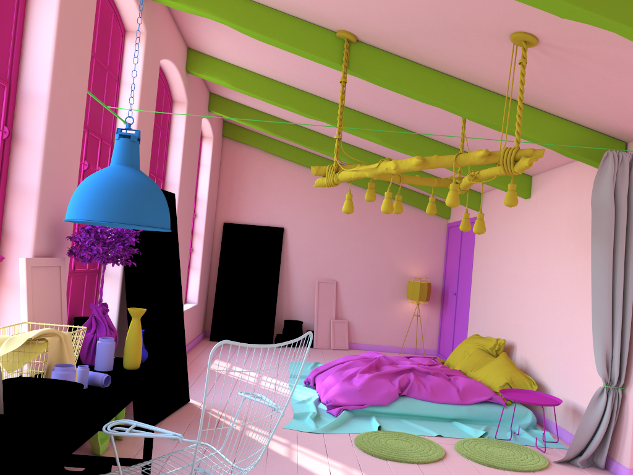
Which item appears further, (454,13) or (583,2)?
(454,13)

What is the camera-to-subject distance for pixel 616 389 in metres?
4.73

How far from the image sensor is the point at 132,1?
4.72 m

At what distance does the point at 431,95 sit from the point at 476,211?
14.4 ft

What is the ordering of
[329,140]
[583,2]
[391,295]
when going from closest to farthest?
[583,2] < [329,140] < [391,295]

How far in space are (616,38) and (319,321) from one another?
24.7 feet

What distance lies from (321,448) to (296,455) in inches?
11.8

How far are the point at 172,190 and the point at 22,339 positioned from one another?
4728 mm

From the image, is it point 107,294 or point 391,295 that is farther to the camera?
point 391,295

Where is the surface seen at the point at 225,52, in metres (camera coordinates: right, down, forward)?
(-1.08, -2.27, 6.51)

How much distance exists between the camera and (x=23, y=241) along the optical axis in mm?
3265

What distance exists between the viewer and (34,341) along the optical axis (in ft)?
8.39

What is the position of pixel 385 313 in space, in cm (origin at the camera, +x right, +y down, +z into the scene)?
(133, 134, 1056)

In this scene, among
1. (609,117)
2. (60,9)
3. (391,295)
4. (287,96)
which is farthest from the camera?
(391,295)

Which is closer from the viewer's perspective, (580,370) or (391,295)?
(580,370)

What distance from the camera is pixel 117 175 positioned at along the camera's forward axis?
269 centimetres

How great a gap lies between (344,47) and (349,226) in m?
5.89

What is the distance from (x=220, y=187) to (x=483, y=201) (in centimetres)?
486

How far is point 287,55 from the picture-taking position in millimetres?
5896

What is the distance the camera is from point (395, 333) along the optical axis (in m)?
10.6

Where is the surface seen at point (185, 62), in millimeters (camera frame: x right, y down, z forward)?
(-1623, -2255, 6807)

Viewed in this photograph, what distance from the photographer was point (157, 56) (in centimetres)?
554

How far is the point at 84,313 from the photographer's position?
15.6ft
